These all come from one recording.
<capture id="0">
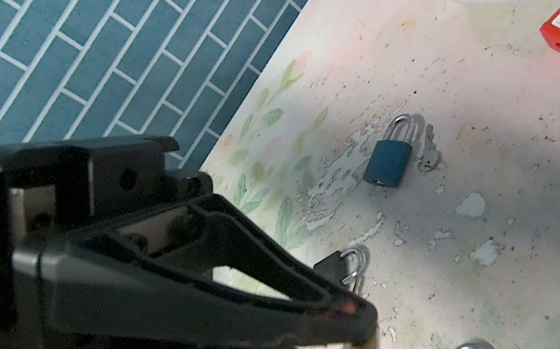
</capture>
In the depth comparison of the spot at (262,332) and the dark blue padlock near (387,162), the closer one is the spot at (262,332).
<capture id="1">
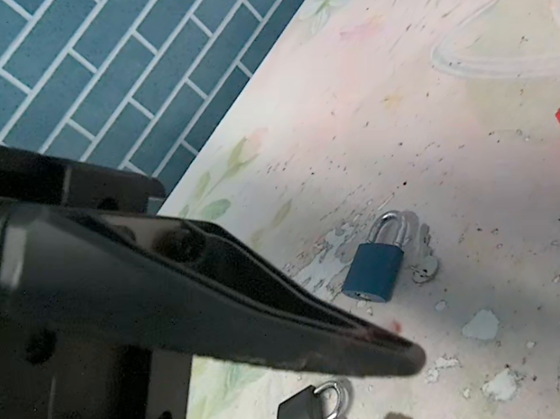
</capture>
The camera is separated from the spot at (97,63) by 27.8 inches.
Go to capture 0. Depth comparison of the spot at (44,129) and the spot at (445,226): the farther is the spot at (44,129).
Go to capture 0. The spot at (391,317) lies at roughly 11.7 inches from the camera.
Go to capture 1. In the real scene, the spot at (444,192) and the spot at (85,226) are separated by 11.9 inches, point to point.
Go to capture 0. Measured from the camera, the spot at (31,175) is 5.1 inches away.
